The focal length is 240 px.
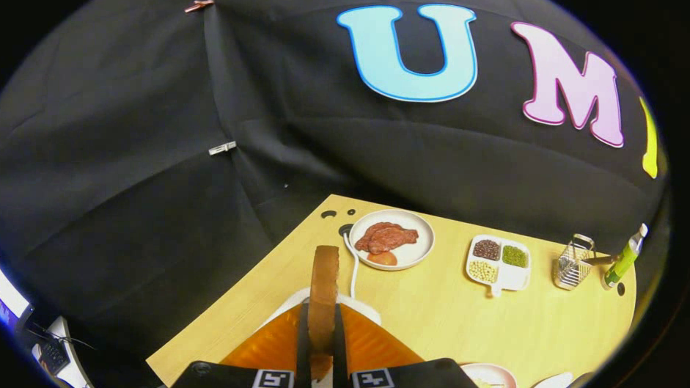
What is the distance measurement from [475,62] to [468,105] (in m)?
0.126

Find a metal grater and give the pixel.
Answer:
[573, 262]

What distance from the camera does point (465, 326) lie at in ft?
1.083

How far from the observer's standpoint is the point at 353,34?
478 mm

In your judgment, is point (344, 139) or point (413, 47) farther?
point (344, 139)

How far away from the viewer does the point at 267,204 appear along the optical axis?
0.910 metres

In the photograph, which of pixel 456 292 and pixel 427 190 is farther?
pixel 427 190

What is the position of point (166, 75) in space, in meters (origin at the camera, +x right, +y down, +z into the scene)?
(-0.522, -0.433, 0.489)

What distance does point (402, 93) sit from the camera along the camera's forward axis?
535 millimetres

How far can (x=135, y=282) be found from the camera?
0.473m

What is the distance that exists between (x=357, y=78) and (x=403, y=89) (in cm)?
12.6

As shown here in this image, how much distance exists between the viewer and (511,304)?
0.344 m

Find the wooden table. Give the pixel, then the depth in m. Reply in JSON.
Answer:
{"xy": [435, 306], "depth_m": 0.385}

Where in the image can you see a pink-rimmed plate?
(497, 379)

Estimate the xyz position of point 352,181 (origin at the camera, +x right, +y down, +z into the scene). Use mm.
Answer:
(24, -47, 777)

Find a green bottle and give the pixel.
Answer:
(625, 260)

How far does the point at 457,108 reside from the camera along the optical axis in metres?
0.494

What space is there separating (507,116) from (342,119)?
1.459ft

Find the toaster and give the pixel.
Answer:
[361, 306]

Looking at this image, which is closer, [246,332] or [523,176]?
[246,332]

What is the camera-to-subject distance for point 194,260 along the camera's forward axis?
2.195ft

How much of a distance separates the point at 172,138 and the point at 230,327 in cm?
61.7
